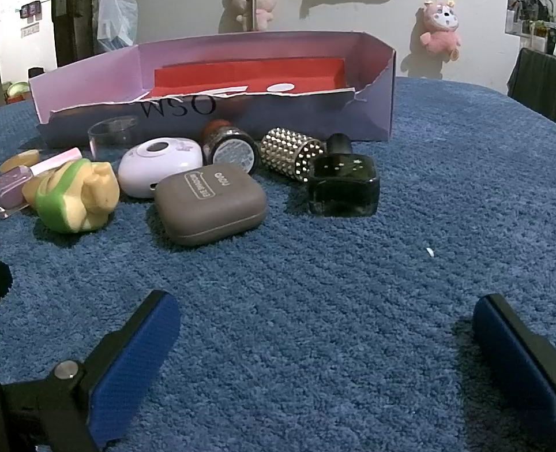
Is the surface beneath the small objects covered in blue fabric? Yes, it is.
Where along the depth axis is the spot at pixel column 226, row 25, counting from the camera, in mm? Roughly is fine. 1286mm.
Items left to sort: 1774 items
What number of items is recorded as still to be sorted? 1774 items
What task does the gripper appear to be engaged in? Picking up or sorting small objects
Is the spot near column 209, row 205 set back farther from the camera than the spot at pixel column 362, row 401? Yep.
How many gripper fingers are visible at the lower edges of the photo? Two
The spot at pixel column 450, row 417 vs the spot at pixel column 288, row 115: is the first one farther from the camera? Nope.
